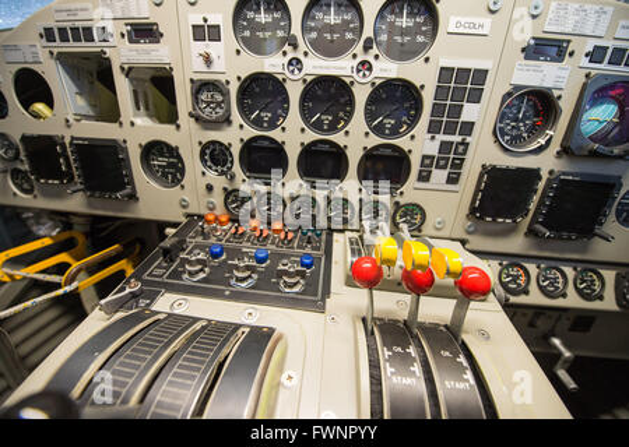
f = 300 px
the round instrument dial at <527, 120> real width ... 74mm
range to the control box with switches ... 328mm
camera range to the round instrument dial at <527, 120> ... 388mm
